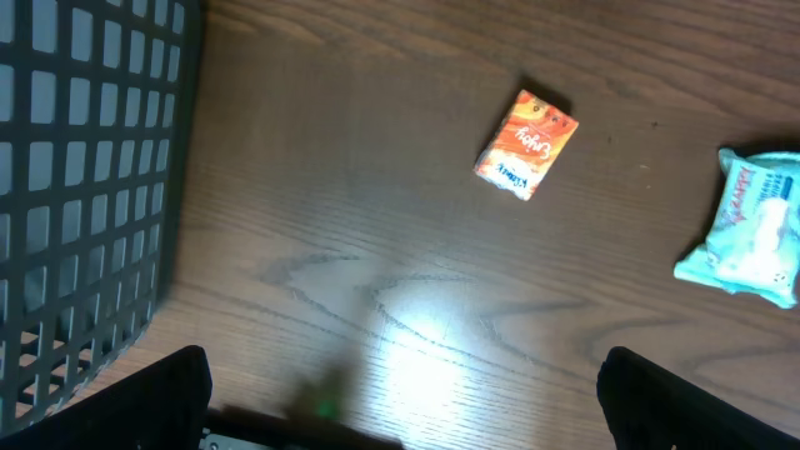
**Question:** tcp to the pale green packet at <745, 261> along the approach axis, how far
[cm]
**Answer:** Approximately 21.3 centimetres

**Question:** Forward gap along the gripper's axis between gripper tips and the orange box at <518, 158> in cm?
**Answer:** Approximately 24.0 centimetres

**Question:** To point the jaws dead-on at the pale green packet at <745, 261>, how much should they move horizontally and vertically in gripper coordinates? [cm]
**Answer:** Right by 28.1 centimetres, down by 9.9 centimetres

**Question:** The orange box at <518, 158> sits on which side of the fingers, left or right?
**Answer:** Right

